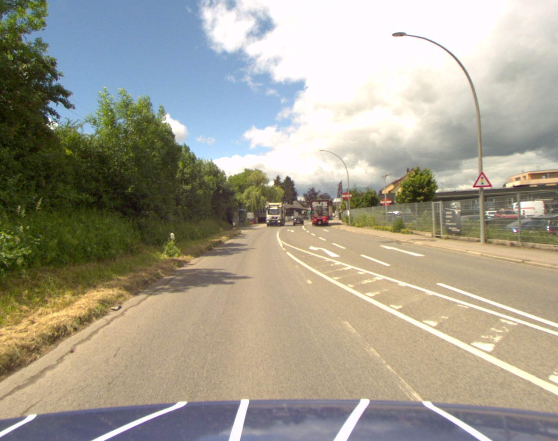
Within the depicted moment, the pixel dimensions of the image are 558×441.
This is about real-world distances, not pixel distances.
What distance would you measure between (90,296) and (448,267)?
33.0ft

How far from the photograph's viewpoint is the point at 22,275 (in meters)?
6.40

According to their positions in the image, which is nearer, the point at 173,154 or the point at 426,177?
the point at 173,154

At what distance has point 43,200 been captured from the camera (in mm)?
9167

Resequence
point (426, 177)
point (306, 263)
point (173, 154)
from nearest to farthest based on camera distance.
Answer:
point (306, 263), point (173, 154), point (426, 177)

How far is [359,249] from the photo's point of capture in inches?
679

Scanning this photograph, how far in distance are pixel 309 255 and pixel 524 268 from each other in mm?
6937

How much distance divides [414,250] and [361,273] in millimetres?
7375

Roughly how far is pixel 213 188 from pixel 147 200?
28.6 meters

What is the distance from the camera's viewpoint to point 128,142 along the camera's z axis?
16518 millimetres

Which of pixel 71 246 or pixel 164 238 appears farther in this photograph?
pixel 164 238

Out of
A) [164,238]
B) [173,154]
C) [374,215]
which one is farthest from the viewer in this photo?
[374,215]

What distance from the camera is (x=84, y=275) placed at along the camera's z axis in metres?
8.26

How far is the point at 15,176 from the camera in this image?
8500mm

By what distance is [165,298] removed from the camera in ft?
24.4

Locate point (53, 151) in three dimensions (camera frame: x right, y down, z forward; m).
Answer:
(-7.38, -2.23, 10.85)

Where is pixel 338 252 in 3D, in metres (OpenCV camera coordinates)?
(2.49, 1.41, 15.78)

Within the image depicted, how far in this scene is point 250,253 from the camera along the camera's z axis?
16299 millimetres

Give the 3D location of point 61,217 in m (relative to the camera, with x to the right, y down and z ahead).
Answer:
(-6.58, -0.09, 10.06)

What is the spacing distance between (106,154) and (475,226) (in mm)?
18524

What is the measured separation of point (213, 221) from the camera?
37.2 m

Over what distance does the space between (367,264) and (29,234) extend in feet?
31.5

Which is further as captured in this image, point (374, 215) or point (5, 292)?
point (374, 215)
